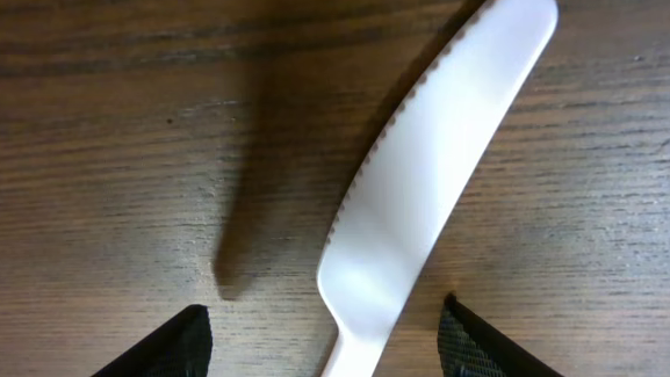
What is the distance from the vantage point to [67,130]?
3.16 inches

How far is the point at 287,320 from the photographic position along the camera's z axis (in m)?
0.10

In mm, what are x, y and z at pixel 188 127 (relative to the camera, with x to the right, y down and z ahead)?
(-30, -13, 77)

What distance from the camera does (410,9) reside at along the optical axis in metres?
0.06

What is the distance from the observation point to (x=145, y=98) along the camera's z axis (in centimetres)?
7.5

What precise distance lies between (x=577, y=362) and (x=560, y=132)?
67 mm

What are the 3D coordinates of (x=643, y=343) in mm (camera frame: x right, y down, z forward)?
(76, 39, 94)

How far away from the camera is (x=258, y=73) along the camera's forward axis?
7.0 centimetres

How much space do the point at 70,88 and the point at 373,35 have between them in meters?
0.06

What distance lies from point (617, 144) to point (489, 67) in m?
0.03

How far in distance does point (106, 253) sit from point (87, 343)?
0.04 meters

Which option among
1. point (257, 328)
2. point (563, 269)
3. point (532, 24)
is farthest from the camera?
point (257, 328)

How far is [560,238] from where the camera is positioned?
8.1cm

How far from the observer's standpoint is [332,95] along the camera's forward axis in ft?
0.23

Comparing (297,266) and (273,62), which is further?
(297,266)

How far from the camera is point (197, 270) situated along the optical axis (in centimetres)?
9.7

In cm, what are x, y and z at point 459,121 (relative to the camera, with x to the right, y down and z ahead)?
(2.3, -1.2, 7.0)

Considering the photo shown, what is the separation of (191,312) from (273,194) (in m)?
0.03

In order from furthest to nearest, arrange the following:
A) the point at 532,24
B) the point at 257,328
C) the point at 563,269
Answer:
1. the point at 257,328
2. the point at 563,269
3. the point at 532,24

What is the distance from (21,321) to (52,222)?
1.95 inches

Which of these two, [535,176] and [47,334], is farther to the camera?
[47,334]

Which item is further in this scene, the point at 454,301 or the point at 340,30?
the point at 454,301

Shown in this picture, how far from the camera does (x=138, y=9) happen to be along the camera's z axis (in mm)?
66
